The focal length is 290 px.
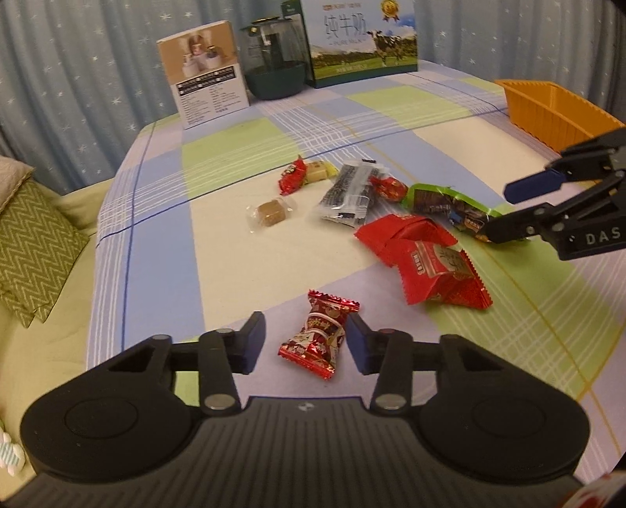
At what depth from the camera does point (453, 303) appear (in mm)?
175

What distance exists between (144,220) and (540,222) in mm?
370

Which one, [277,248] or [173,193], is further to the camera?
[173,193]

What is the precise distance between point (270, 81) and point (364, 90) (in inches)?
6.92

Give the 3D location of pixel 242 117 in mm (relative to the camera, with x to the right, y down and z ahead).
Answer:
(-110, -226, 469)

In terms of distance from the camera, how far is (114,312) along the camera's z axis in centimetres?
21.6

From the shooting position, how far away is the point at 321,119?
406mm

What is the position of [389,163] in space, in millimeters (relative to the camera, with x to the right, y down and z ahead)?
(92, -91, 304)

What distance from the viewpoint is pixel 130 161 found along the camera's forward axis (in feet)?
1.425

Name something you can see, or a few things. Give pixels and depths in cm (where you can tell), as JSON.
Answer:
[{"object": "orange bin", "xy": [556, 111]}, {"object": "shiny red candy", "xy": [319, 338], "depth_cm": 16.3}, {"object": "dark glass jar", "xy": [274, 67]}, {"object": "white carton", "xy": [205, 74], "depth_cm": 43.8}, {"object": "tabletop", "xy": [274, 254], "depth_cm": 23.6}, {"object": "milk box", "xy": [362, 39], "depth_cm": 48.8}]

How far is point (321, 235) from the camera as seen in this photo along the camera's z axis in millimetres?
243

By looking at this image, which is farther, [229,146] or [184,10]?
[184,10]

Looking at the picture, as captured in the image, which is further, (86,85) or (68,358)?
(86,85)

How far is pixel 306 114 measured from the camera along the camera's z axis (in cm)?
43.1

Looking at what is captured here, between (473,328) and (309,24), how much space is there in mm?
560

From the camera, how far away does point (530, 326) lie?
0.152 meters

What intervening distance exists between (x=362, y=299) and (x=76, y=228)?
1.108 metres

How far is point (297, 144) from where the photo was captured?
14.07 inches
